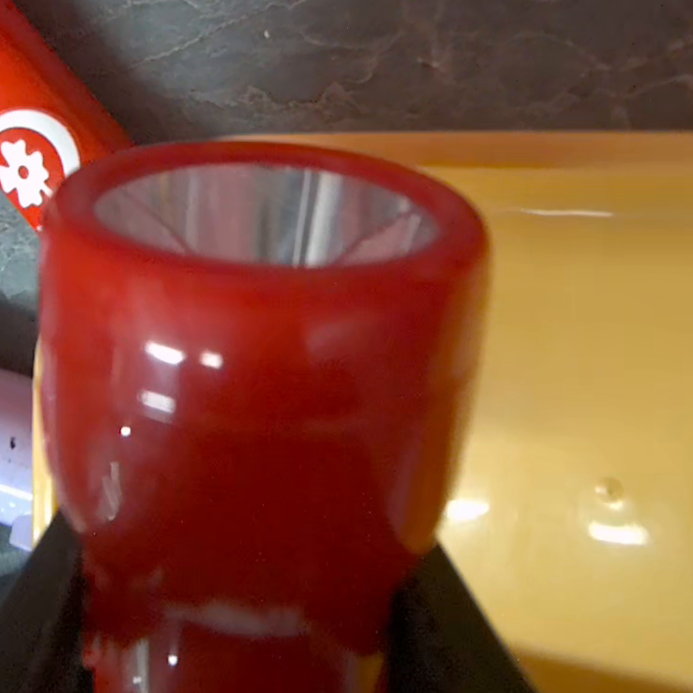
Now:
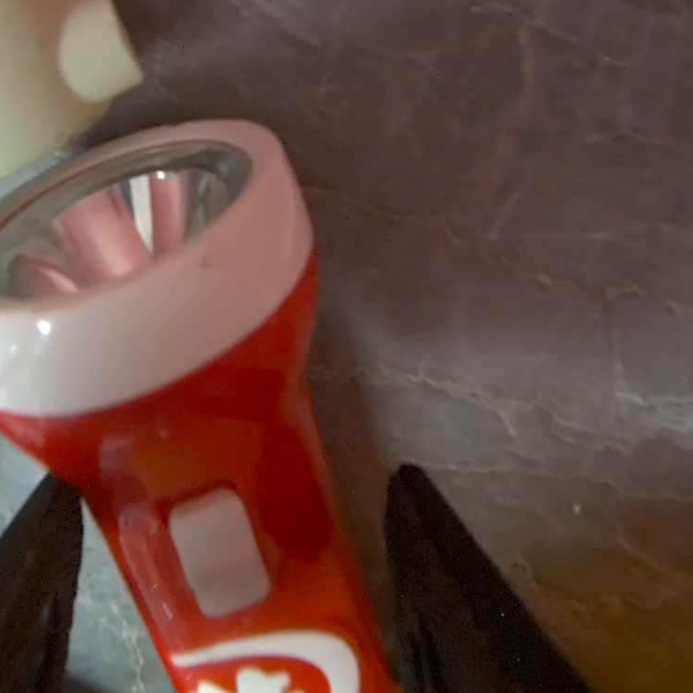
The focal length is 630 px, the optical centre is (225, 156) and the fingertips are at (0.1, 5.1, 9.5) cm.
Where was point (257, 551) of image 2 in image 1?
out of view
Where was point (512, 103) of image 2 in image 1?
out of view
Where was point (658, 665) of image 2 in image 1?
[405, 125]
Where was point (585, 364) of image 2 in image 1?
out of view
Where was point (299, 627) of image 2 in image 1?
[14, 108]
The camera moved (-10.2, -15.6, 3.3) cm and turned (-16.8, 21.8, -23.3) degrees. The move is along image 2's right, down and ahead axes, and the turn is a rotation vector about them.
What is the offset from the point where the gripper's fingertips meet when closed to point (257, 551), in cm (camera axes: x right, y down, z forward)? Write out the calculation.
Same point in image 1: out of view, so can't triangulate
Estimated depth ≈ 8.1 cm
Right of the camera ≈ 0.4 cm
Down from the camera ≈ 4.8 cm
Offset = (right, down, depth) - fingertips = (0.4, 4.8, 8.1) - (0.1, 5.1, 9.5) = (0.3, -0.3, -1.4) cm
Between the fingers? yes
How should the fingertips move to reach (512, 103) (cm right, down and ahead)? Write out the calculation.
Same point in image 1: out of view, so can't triangulate
Estimated depth ≈ 10.6 cm
Right of the camera = (x - centre x) × depth / focal length = (512 - 225) × 10.6 / 630 = 4.8 cm
Down from the camera = (y - centre y) × depth / focal length = (103 - 156) × 10.6 / 630 = -0.9 cm
Offset = (right, down, depth) - fingertips = (4.8, -0.9, 10.6) - (0.1, 5.1, 9.5) = (4.7, -6.0, 1.1) cm
Between the fingers? no
